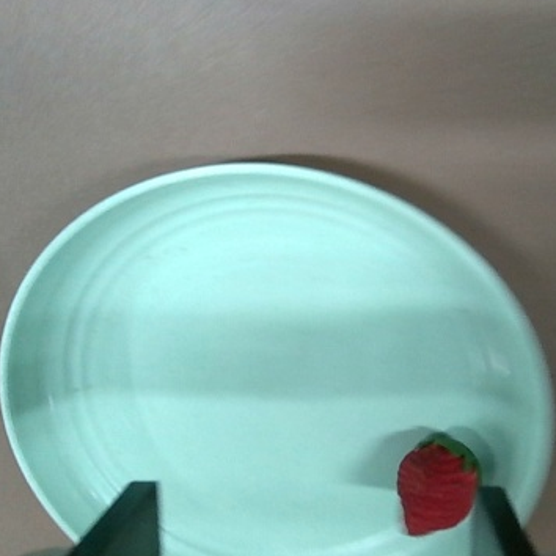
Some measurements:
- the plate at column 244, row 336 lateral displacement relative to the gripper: left by 3.0 centimetres
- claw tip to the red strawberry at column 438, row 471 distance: 6.3 centimetres
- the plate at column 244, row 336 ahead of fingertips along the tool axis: 6.1 centimetres
